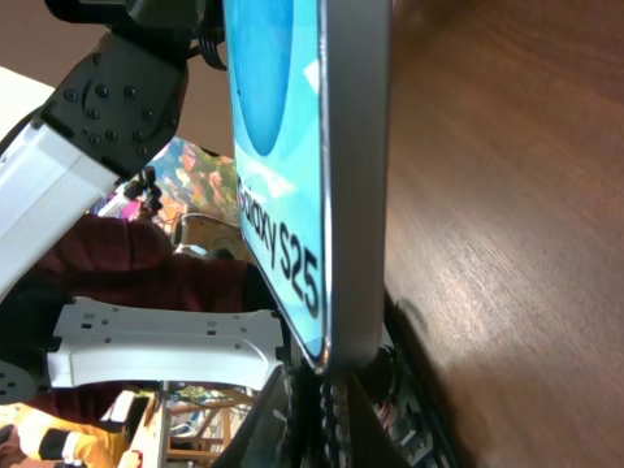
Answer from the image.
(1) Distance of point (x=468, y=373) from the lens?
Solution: 0.412 meters
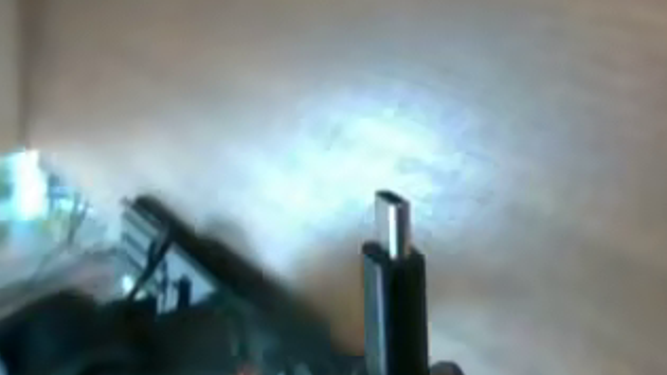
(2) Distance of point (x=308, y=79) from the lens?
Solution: 0.435 meters
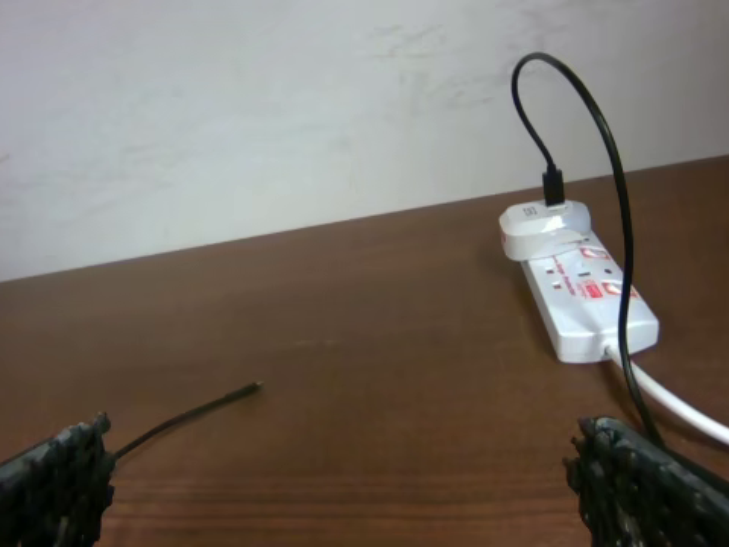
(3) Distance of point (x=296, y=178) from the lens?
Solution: 0.612 meters
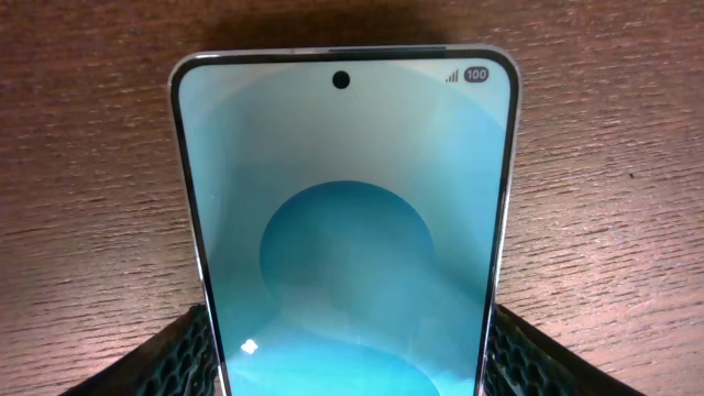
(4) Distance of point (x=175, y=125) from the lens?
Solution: 0.073 meters
